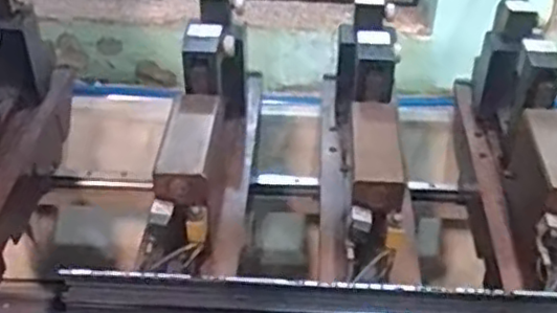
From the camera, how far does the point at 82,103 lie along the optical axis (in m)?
1.436

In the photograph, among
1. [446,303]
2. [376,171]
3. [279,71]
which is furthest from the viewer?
[279,71]

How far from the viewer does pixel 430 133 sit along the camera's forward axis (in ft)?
4.637

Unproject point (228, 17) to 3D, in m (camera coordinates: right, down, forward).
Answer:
(-0.080, -0.227, 1.205)

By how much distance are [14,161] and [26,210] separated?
8.5cm

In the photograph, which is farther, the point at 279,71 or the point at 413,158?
the point at 279,71

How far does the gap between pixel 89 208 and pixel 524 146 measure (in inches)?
31.24

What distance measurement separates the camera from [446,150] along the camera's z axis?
4.636 ft

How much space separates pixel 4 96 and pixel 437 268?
2.855 feet

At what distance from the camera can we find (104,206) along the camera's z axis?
1388mm

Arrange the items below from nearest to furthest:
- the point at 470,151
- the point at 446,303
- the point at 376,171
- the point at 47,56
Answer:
the point at 446,303 → the point at 376,171 → the point at 470,151 → the point at 47,56

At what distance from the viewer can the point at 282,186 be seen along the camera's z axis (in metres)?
1.335

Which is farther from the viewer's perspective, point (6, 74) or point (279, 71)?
point (279, 71)

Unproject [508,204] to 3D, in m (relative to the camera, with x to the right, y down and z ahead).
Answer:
(0.350, 0.073, 1.076)

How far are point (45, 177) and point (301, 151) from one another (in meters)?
0.457

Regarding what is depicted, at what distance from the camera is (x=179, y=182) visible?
0.929 metres

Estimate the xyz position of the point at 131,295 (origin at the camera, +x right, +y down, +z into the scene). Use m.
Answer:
(-0.170, 0.162, 0.848)

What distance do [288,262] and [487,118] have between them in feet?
1.535

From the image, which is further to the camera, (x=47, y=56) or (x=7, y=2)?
(x=47, y=56)

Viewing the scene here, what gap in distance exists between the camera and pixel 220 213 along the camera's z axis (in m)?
1.098

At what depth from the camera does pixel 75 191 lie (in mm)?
1347

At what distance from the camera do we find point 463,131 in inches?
50.22

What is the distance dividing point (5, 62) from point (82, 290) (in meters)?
0.574
